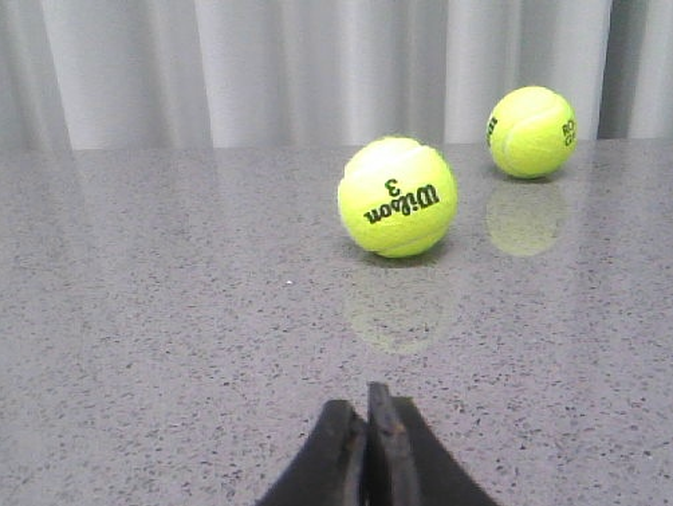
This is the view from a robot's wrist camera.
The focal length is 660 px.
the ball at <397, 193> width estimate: 0.066 metres
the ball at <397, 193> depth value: 0.356 metres
